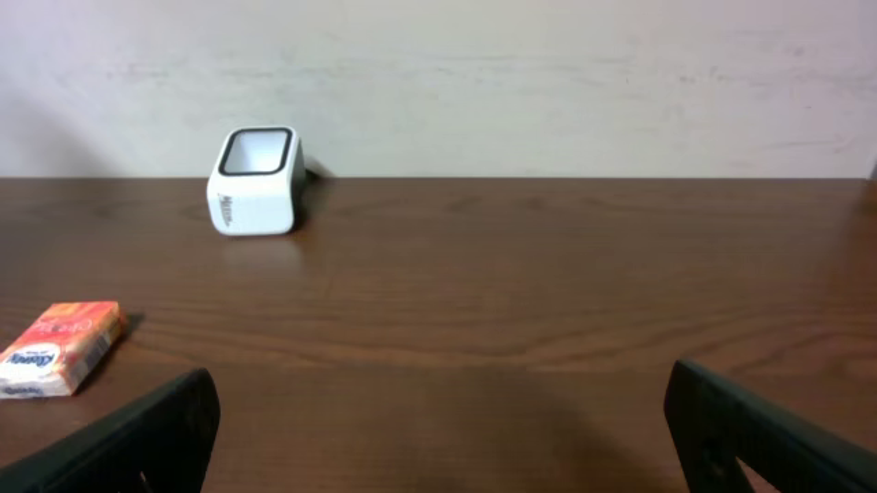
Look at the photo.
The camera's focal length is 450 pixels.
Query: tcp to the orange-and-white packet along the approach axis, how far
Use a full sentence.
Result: Projected onto the approach axis, the distance from the fingertips to the orange-and-white packet comes to 16.1cm.
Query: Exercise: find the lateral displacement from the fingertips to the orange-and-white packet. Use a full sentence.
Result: In the left-right direction, the orange-and-white packet is displaced from the claw by 25.6cm to the left.
